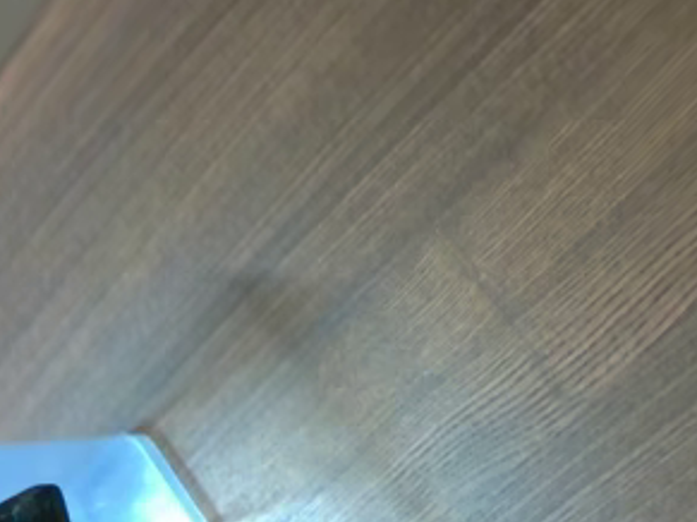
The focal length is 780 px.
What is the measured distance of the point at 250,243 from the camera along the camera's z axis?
412mm

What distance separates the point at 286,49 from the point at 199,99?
5.9 cm

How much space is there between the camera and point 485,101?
0.348m

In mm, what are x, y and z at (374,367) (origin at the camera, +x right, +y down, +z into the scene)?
(14, 50, 370)

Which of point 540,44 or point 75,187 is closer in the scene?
point 540,44

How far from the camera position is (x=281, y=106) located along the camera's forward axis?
0.406 metres

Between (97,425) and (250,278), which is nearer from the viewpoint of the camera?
(250,278)

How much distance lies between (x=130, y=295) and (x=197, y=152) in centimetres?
8.9

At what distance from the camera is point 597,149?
319mm

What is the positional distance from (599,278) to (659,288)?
25 mm

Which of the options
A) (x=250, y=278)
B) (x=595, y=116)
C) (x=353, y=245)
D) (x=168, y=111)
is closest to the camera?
(x=595, y=116)

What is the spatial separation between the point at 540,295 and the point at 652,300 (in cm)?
4.8

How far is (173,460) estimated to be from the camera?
1.412 ft

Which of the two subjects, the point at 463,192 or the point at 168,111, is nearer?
the point at 463,192

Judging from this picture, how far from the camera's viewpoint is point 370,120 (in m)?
0.379

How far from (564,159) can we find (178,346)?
22.9 cm

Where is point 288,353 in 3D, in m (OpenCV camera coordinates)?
(-0.028, 0.045, 0.396)

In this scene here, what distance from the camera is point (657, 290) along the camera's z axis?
0.303 meters

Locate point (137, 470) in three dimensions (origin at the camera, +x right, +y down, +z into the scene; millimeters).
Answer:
(-104, 106, 416)

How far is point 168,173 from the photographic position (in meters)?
0.443

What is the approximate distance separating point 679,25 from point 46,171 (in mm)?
370

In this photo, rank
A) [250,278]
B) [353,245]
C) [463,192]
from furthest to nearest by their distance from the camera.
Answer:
1. [250,278]
2. [353,245]
3. [463,192]

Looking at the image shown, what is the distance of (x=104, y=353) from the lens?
0.461 m
